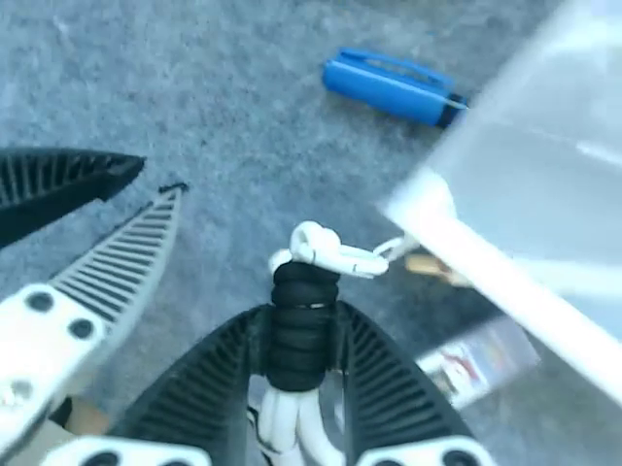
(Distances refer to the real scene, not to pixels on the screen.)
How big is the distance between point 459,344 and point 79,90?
0.546 feet

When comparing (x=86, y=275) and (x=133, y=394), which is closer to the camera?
(x=86, y=275)

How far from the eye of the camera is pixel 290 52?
0.499ft

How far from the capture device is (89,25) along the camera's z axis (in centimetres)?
16.9

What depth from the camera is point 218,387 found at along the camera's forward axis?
9.3cm

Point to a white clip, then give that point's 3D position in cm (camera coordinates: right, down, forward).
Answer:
[326, 249], at (0.1, 0.4, 11.8)

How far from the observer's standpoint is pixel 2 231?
11.2 centimetres

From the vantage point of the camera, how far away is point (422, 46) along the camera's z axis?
5.60 inches

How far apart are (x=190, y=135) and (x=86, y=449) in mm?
116

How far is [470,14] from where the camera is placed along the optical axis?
0.454ft

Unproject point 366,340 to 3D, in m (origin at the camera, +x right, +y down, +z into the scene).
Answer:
(0.011, 0.026, 0.108)

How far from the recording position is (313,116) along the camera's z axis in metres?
0.151

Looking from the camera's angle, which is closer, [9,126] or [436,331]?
[436,331]

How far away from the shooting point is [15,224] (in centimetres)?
11.4

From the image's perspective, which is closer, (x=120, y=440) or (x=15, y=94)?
(x=120, y=440)

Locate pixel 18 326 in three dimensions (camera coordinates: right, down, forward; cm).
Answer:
(-6.2, 1.9, 9.0)

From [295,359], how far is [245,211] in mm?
65

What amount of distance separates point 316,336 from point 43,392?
0.060 metres
